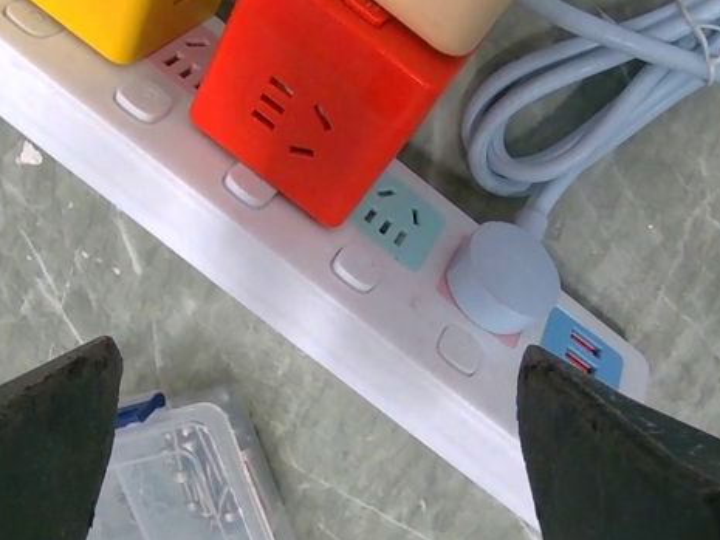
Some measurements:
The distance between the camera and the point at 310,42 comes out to 17 cm.
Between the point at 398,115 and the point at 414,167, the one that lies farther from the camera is the point at 414,167.
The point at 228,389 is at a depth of 29 cm.
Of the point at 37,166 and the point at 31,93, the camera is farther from the point at 37,166.
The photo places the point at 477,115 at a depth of 25 cm.
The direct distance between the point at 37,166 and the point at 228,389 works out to 13 cm.
